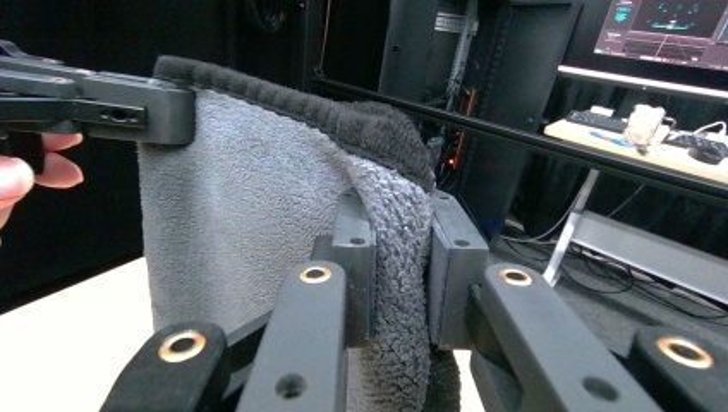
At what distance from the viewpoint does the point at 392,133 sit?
0.312 ft

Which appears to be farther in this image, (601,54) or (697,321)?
(697,321)

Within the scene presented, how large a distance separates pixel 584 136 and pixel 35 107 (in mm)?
1192

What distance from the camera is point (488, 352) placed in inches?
2.73

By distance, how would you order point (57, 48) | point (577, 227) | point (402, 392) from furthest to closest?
point (577, 227) > point (57, 48) > point (402, 392)

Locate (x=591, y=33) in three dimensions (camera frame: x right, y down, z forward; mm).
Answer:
(797, -602, 1294)

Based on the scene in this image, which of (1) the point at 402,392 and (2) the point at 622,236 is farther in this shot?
(2) the point at 622,236

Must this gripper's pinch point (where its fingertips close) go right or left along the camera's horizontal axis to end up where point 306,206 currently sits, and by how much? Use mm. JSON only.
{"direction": "left", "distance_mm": 27}

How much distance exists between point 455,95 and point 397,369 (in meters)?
2.141

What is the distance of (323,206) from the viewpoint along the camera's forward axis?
0.380 feet

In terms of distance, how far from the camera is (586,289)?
64.13 inches

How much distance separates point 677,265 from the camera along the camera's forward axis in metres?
1.321

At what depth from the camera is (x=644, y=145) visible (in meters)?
1.007

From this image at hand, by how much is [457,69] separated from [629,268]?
4.272 feet

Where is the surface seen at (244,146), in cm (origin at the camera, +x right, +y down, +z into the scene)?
(-4.7, -2.3, 14.9)

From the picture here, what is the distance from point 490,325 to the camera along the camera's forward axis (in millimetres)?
68

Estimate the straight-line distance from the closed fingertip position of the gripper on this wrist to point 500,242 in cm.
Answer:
193.4

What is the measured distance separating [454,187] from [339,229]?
206.5 centimetres

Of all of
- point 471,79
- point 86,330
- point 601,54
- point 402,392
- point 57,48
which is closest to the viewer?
point 402,392

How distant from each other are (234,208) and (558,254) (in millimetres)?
1622

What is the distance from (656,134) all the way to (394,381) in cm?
133.7

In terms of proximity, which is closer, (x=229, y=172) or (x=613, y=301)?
(x=229, y=172)

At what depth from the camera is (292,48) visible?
1.489 m

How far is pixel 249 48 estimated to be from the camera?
134.3cm

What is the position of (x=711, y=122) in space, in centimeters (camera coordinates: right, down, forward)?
(117.5, -28.0, 125.2)

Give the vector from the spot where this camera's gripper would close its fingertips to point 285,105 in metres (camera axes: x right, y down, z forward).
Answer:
(-0.035, -0.040, 0.013)

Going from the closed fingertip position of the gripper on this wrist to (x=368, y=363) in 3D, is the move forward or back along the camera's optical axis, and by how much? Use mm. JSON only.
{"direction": "back", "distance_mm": 25}
